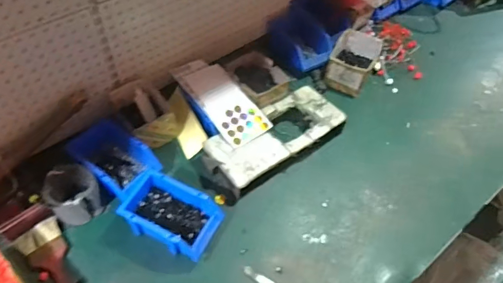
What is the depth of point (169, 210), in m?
0.784
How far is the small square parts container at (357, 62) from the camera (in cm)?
111.9
